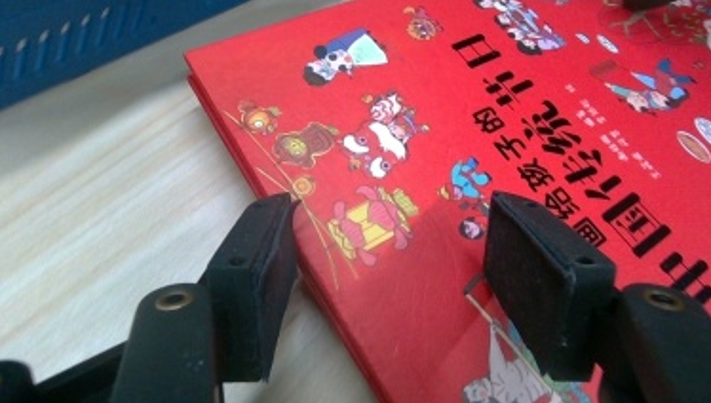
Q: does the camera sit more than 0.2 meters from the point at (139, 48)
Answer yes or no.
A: No.
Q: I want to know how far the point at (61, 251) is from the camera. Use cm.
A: Roughly 11.3 centimeters from the viewpoint.
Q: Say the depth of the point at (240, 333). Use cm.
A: Approximately 6.9 centimeters.
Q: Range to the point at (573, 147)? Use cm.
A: Maybe 13.2 centimeters.
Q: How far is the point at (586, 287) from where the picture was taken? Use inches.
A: About 2.7 inches.
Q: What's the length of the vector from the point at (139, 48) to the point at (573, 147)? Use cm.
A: Straight line: 15.4 centimeters.
